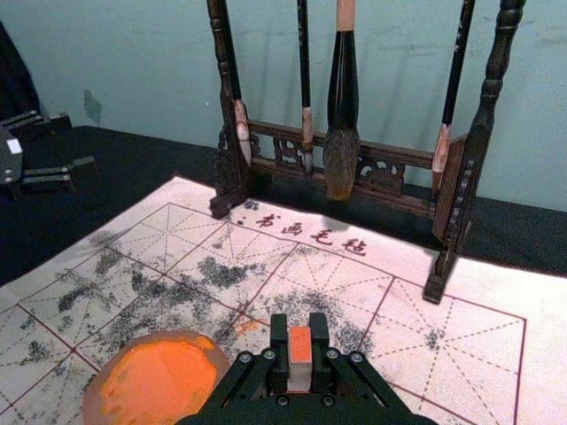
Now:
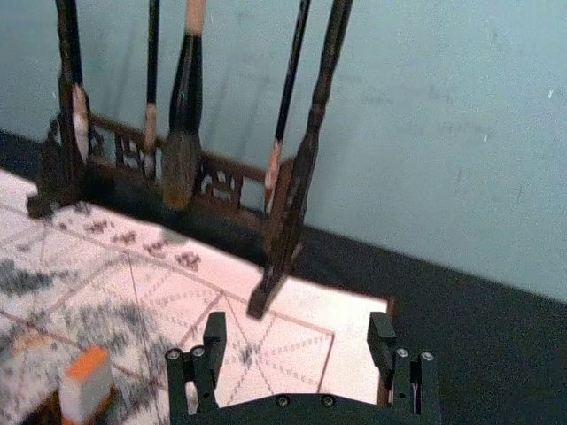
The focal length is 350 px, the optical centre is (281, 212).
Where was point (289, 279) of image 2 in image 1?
[463, 260]
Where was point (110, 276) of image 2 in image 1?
[290, 266]
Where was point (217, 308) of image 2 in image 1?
[392, 293]
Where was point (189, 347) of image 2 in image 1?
[375, 333]
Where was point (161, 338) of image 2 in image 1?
[348, 323]
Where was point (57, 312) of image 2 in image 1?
[257, 301]
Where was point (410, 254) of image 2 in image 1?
out of view
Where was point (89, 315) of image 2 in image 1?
[283, 303]
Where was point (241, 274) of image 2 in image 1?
[409, 257]
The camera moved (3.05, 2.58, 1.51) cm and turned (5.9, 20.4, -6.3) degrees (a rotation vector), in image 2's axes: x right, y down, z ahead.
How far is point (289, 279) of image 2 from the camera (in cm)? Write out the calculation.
Same point in image 1: (463, 260)
Lens distortion: small
Without the rotation = (463, 260) rotated by (-5.9, -20.4, 6.3) degrees = (319, 302)
Disparity in x = 319 - 289 = 30 px
Pixels from centre = 319 - 281 = 38 px
Depth = (focal length × move right - pixels from centre × move ahead) / disparity = (350 × 3.05 - 38 × 1.51) / 30 = (1067.5 - 57.38) / 30 = 1010.12 / 30 = 33.7 cm
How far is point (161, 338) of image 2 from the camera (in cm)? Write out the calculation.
Same point in image 1: (348, 323)
Lens distortion: small
Without the rotation = (348, 323) rotated by (-5.9, -20.4, 6.3) degrees = (207, 365)
Disparity in x = 207 - 161 = 46 px
Pixels from centre = 207 - 281 = -74 px
Depth = (focal length × move right - pixels from centre × move ahead) / disparity = (350 × 3.05 - (-74) × 1.51) / 46 = (1067.5 - (-111.74)) / 46 = 1179.24 / 46 = 25.6 cm
